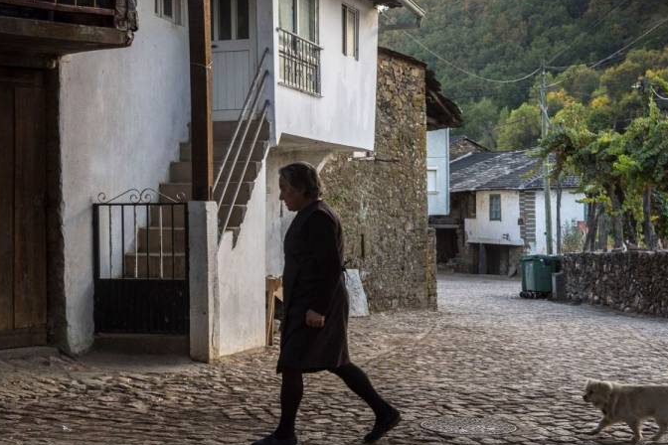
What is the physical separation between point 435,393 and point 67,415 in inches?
126

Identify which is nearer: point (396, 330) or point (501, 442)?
point (501, 442)

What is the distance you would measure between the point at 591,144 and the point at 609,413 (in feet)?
63.4

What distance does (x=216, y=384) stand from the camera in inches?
352

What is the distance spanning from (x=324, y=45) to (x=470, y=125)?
5604 cm

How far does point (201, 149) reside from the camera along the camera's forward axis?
395 inches

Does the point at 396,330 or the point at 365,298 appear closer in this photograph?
the point at 396,330

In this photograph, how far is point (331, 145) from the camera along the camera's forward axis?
15494mm

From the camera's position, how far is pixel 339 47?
52.0 feet

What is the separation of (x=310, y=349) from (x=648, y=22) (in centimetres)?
5484

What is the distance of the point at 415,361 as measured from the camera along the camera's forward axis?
36.5 feet

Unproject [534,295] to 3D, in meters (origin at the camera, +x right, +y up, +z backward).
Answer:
(6.55, -2.39, -31.39)

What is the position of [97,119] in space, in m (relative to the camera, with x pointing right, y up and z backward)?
(-2.53, 1.10, -10.28)

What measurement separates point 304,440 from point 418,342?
280 inches

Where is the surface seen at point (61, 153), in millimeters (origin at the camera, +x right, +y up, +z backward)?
(-2745, 695, -9650)

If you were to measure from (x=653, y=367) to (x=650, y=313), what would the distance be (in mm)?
10745

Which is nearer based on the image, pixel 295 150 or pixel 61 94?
pixel 61 94

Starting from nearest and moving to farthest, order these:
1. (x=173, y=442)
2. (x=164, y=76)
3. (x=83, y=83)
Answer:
(x=173, y=442), (x=83, y=83), (x=164, y=76)

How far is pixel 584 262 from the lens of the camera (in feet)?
88.5

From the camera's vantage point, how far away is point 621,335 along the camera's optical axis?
15209mm

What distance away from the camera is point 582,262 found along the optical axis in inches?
1073

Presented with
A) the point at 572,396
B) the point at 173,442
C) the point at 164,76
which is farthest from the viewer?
the point at 164,76

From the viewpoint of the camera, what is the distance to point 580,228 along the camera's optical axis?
47.0 meters
